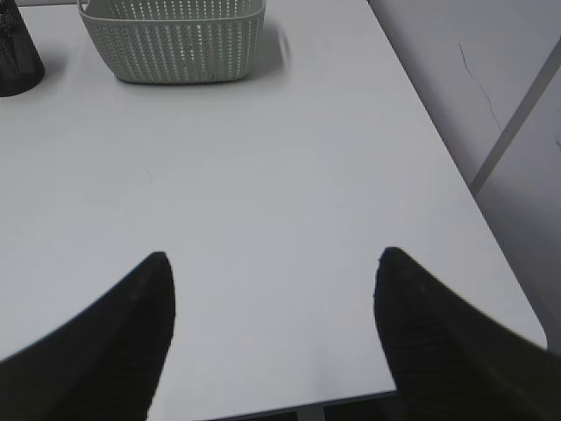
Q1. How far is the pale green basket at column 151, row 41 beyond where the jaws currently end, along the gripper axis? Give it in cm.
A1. About 38.2 centimetres

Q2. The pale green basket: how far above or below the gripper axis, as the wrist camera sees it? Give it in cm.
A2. Up by 3.2 centimetres

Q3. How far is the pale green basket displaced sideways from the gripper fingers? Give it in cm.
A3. Left by 12.5 centimetres

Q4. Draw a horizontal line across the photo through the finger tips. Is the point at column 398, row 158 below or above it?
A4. Above

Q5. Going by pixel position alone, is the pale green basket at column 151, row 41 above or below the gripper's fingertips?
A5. Above

